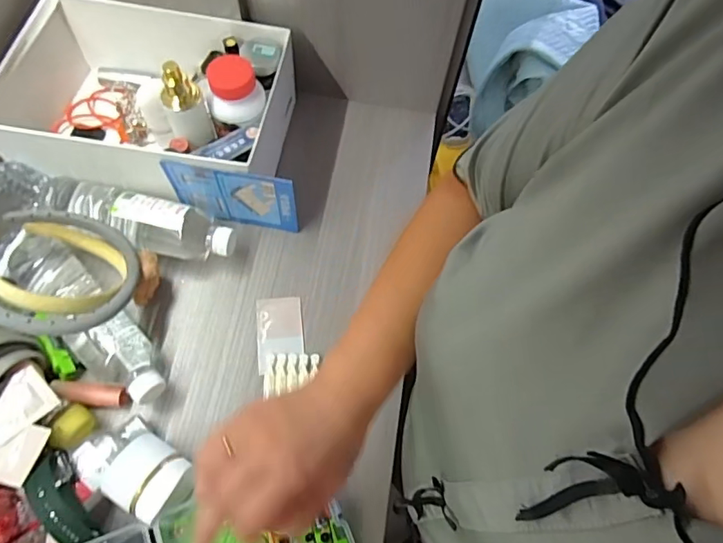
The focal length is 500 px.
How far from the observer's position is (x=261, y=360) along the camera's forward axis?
534mm

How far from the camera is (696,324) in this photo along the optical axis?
17.7 centimetres

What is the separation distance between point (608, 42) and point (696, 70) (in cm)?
7.7

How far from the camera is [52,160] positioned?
549mm

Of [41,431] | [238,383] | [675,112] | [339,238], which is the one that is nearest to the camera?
[675,112]

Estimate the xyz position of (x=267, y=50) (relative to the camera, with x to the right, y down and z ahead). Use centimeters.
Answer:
(-11.0, -25.5, 59.0)

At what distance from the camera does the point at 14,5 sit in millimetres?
579

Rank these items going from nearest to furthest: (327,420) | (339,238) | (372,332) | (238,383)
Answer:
(327,420)
(372,332)
(238,383)
(339,238)

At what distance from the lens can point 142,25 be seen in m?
0.621

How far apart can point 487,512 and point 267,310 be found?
0.360 metres

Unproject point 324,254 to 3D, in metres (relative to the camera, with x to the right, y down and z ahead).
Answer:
(-0.045, -0.019, 0.602)

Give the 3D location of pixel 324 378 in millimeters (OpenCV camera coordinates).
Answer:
(-27, 78, 356)

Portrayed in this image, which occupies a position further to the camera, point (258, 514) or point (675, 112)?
point (258, 514)

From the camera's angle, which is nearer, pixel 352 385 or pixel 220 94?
pixel 352 385

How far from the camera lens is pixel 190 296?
57.1 centimetres

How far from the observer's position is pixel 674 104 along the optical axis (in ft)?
0.658

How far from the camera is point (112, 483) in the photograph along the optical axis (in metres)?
0.434

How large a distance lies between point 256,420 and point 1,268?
0.391 metres

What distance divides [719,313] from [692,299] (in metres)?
0.010

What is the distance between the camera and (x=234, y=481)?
1.005 feet

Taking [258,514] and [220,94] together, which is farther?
[220,94]

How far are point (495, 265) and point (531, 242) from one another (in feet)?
0.078

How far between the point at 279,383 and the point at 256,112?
0.305m
